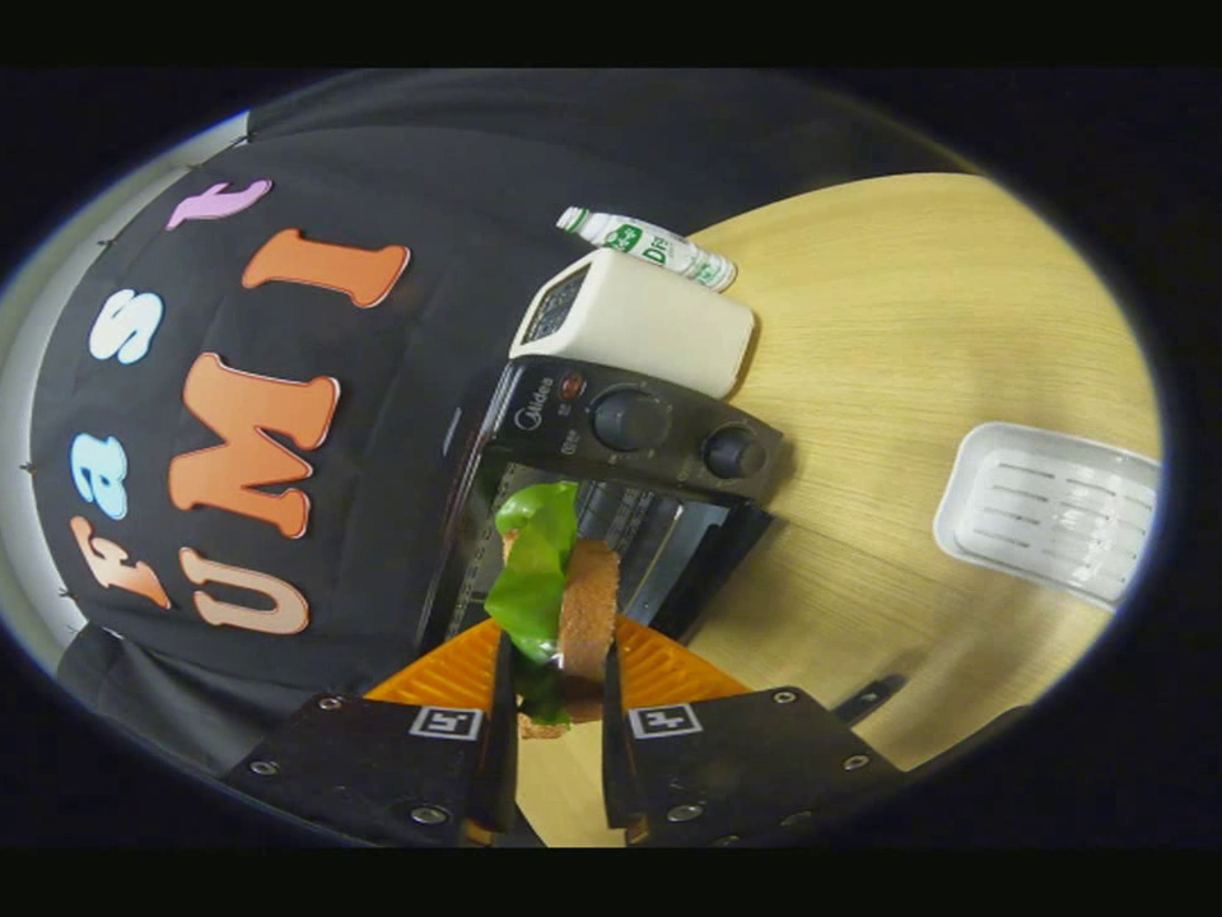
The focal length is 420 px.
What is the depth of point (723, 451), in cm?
22.8
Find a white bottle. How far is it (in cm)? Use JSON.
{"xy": [611, 231], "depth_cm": 33.8}
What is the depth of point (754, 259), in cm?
33.4
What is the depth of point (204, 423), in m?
0.570
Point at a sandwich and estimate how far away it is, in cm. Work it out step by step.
Location: (554, 603)
Edges: (485, 605), (616, 615)
Apparent size = sqrt((616 - 485)**2 + (615 - 605)**2) = 131 px
True size ~ 3.9 cm
Distance = focal length * true size / apparent size = 420 * 3.9 / 131 = 12.5 cm
